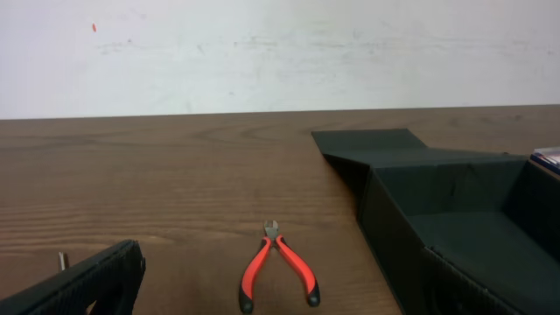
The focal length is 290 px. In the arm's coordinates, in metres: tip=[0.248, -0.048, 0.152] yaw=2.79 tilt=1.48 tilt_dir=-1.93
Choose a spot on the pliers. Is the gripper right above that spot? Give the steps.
Pliers: pixel (299, 265)
Spot straight below the gripper: below the image
Gap right in the image ≈ 0.025 m
Gap up in the image ≈ 0.123 m
Image right, in the arm's axes = (cos(yaw), sin(yaw)) = (cos(2.79), sin(2.79)) = (-0.939, 0.344)
Image up, in the arm's axes = (-sin(yaw), cos(yaw)) = (-0.344, -0.939)
Move = gap right × image right + gap up × image up = 0.025 × (-0.939, 0.344) + 0.123 × (-0.344, -0.939) = (-0.066, -0.107) m
Target = tip + move = (0.248, -0.048) + (-0.066, -0.107) = (0.182, -0.155) m
Length of the move = √((-0.066)² + (-0.107)²) = 0.126 m
Lined up (within 0.02 m)? 0.126 ≥ 0.02, so no
